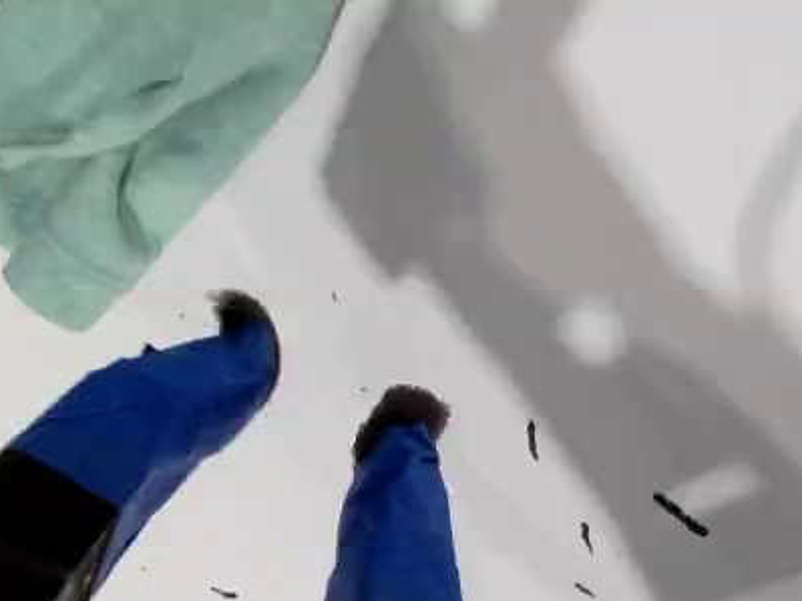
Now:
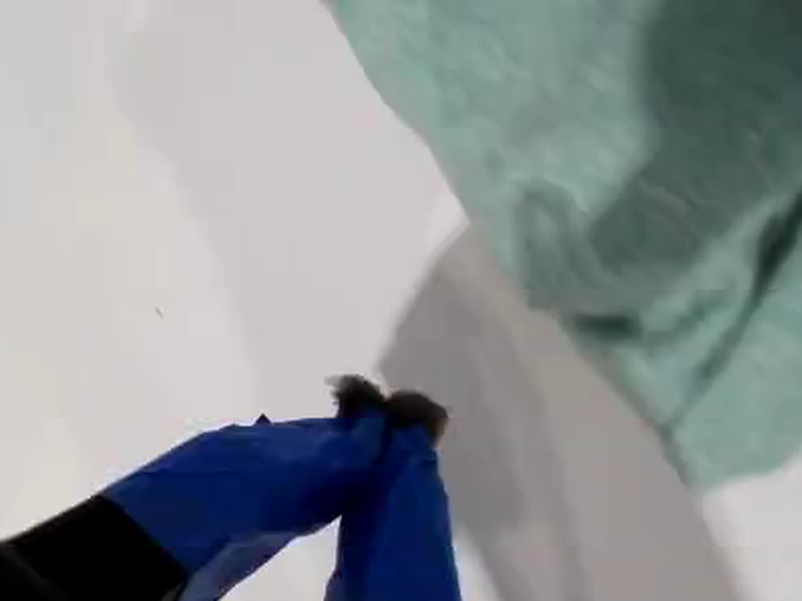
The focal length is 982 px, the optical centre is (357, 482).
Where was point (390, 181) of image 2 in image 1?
out of view
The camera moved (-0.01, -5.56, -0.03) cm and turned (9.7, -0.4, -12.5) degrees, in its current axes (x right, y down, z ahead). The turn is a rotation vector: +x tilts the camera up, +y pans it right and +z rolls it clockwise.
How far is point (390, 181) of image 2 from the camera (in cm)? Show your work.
Same point in image 1: out of view, so can't triangulate
Depth by eye ≈ 22.1 cm
